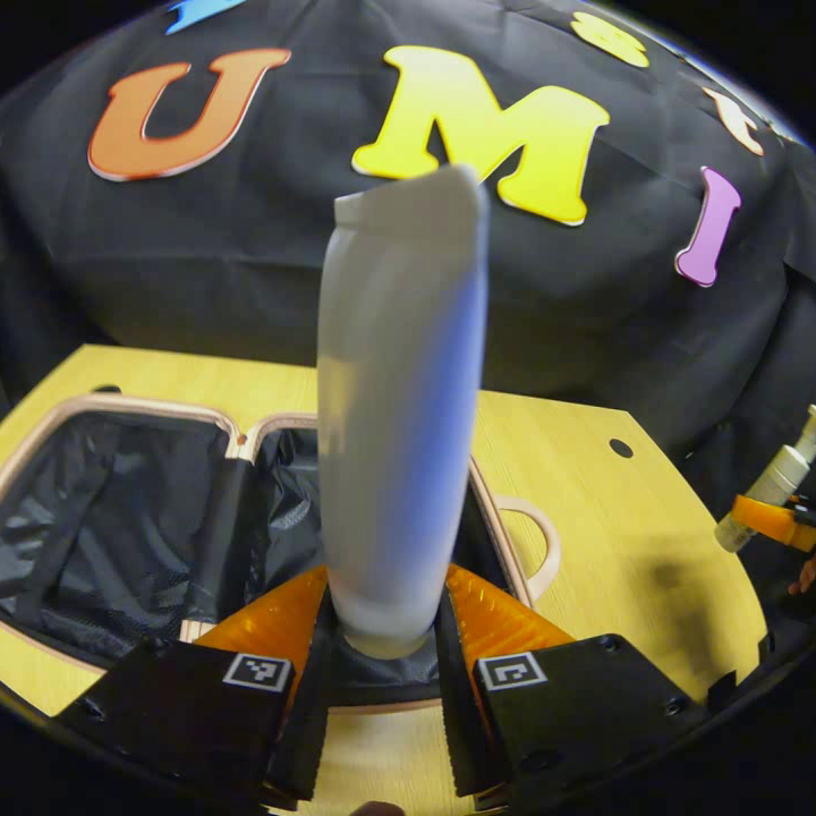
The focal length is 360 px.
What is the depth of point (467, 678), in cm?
6.1
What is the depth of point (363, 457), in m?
0.07
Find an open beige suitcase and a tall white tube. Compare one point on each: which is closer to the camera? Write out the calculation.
Open beige suitcase: pixel (122, 527), depth ~ 20.5 cm
Tall white tube: pixel (400, 408), depth ~ 6.6 cm
Comparison: 6.6 < 20.5
Closer: tall white tube
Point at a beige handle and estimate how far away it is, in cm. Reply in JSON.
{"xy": [530, 544], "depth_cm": 34.8}
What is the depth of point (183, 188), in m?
0.32
